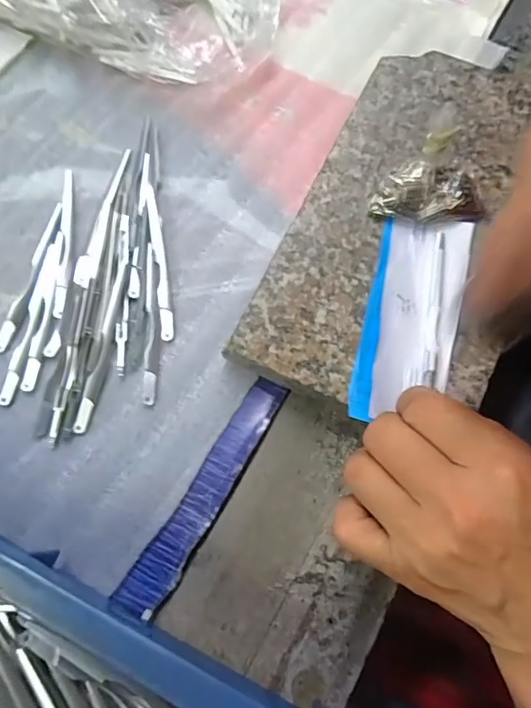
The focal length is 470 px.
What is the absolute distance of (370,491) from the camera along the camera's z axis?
190mm

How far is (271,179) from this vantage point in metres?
0.320

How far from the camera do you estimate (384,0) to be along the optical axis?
37.2cm

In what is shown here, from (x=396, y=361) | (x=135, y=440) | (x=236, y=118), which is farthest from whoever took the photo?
(x=236, y=118)

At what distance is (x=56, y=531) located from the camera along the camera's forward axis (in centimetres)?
24.4

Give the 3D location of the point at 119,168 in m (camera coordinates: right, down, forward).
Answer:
(-0.098, -0.123, 0.324)

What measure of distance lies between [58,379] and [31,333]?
3.6 centimetres

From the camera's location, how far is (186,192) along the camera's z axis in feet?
1.042

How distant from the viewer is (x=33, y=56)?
353 mm

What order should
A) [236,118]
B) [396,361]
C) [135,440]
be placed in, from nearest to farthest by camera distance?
[396,361] → [135,440] → [236,118]

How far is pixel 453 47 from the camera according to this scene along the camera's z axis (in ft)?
1.148

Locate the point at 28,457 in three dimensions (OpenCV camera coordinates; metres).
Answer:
(-0.131, 0.059, 0.260)

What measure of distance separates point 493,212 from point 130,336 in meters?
0.225

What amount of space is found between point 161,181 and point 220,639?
27.8 centimetres

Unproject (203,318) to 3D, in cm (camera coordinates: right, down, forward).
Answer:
(-3.7, -2.0, 28.8)

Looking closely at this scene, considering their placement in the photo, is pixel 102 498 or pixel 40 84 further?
pixel 40 84

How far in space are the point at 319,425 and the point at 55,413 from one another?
150 millimetres

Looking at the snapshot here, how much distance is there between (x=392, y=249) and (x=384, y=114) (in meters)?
0.096

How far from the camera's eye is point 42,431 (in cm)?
26.4

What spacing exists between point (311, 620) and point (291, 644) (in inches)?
0.59

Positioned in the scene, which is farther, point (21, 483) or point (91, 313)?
point (91, 313)

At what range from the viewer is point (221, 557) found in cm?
24.5

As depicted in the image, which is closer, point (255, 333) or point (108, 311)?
point (255, 333)
